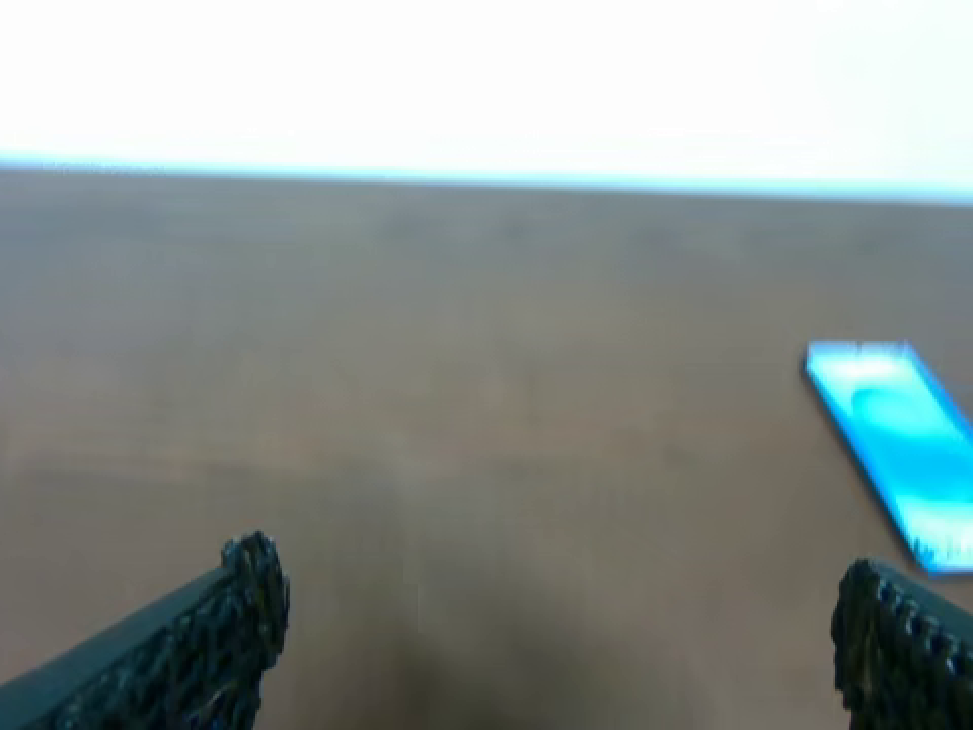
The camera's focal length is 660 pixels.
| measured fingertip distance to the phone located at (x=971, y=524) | 29.4 centimeters |
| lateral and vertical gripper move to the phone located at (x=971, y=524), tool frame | right 19.6 centimeters / down 13.2 centimeters |
